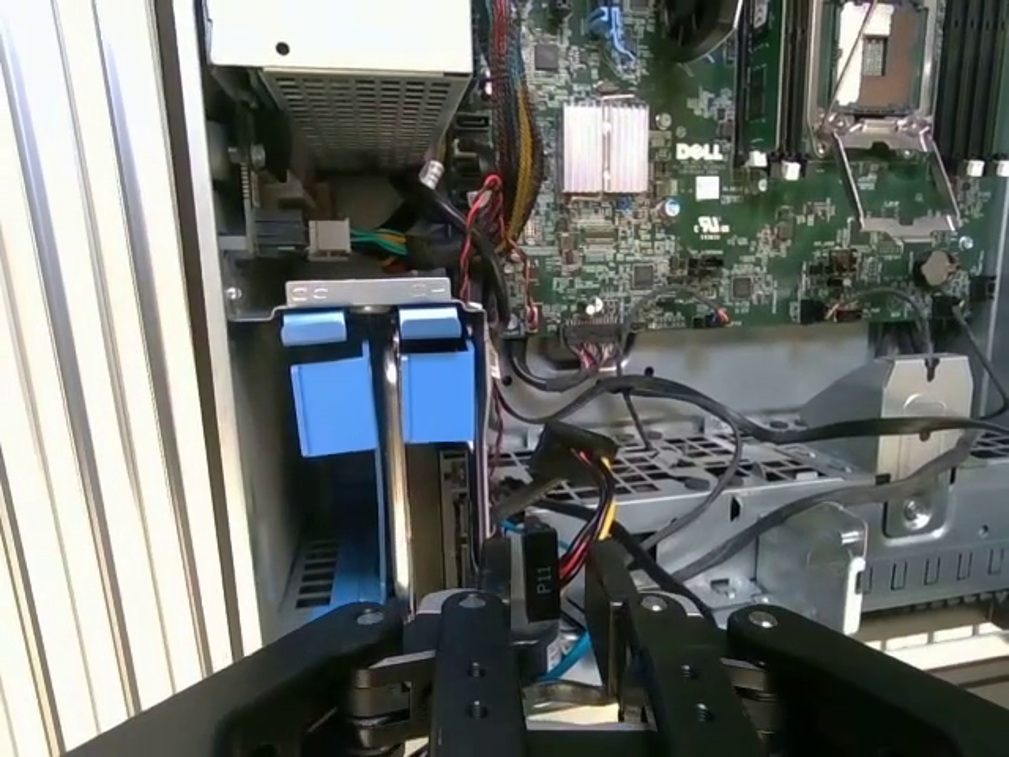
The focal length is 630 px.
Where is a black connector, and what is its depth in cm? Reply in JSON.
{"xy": [555, 461], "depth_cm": 19.4}
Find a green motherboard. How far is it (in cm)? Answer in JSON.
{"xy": [768, 245], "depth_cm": 34.2}
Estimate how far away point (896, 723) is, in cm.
8.3
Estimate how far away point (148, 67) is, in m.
0.284
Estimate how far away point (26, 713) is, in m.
0.325
